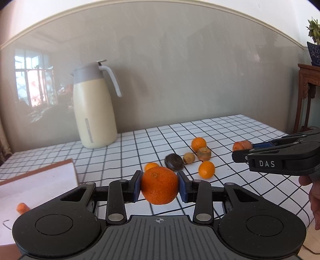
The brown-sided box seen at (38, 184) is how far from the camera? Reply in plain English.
The camera is 26.5 cm from the brown-sided box seen at (38, 184).
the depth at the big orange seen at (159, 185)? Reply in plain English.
It's 12.1 cm away.
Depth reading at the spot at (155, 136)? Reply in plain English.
50.8 cm.
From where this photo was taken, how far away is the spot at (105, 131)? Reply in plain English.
About 45.0 cm.
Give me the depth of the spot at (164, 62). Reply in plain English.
Maybe 53.9 cm.
